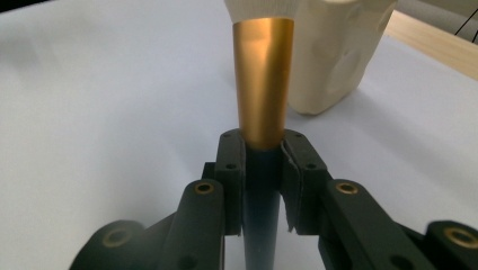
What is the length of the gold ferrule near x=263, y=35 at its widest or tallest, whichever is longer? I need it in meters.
approximately 0.042 meters
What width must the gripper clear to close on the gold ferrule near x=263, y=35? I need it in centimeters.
approximately 1.7 centimeters
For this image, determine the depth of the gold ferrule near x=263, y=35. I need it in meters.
approximately 0.076 meters
